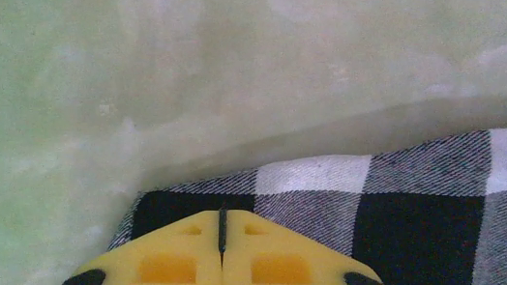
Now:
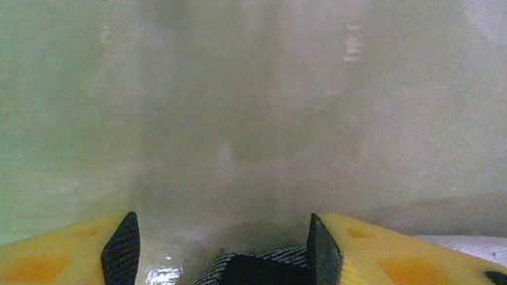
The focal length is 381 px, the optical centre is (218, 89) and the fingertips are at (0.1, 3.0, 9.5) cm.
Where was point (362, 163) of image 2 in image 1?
[225, 117]
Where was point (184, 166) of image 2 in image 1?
[103, 138]
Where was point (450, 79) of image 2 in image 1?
[271, 49]
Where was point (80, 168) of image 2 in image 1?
[33, 150]
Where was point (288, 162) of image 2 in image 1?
[174, 124]
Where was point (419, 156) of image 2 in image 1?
[263, 105]
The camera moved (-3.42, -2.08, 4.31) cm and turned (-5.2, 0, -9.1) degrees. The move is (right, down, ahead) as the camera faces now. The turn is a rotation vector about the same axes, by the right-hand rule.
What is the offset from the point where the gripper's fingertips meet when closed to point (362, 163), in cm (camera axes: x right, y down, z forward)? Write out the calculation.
Same point in image 1: (225, 117)
Lens distortion: small
With the camera's turn undone = (225, 117) rotated by (5.2, 0, 9.1) degrees = (223, 83)
Disparity in x = 223 - 362 = -139 px
Pixels from centre = 223 - 218 = 5 px
Depth = (focal length * move right - pixels from centre * move ahead) / disparity = (381 * (-3.42) - 5 * 4.31) / (-139) = (-1303.02 - 21.55) / (-139) = -1324.57 / (-139) = 9.5 cm
Right of the camera = (x - centre x) * depth / focal length = (362 - 218) * 9.5 / 381 = 3.6 cm
Down from the camera = (y - centre y) * depth / focal length = (163 - 89) * 9.5 / 381 = 1.8 cm
Offset = (right, down, depth) - fingertips = (3.6, 1.8, 9.5) - (0.1, 3.0, 9.5) = (3.5, -1.2, 0.0) cm
Between the fingers? maybe
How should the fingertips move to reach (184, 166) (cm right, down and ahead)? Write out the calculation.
Same point in image 1: (103, 138)
Lens distortion: small
With the camera's turn undone = (103, 138) rotated by (5.2, 0, 9.1) degrees = (100, 85)
Disparity in x = 100 - 184 = -84 px
Pixels from centre = 100 - 218 = -118 px
Depth = (focal length * move right - pixels from centre * move ahead) / disparity = (381 * (-3.42) - (-118) * 4.31) / (-84) = (-1303.02 - (-508.58)) / (-84) = -794.44 / (-84) = 9.5 cm
Right of the camera = (x - centre x) * depth / focal length = (184 - 218) * 9.5 / 381 = -0.8 cm
Down from the camera = (y - centre y) * depth / focal length = (166 - 89) * 9.5 / 381 = 1.9 cm
Offset = (right, down, depth) - fingertips = (-0.8, 1.9, 9.5) - (0.1, 3.0, 9.5) = (-0.9, -1.1, 0.0) cm
Between the fingers? yes
